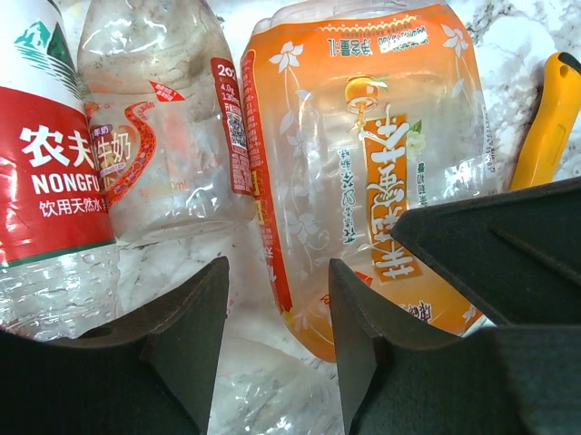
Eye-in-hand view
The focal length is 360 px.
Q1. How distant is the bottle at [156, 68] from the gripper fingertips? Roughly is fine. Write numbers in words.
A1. ninety-three millimetres

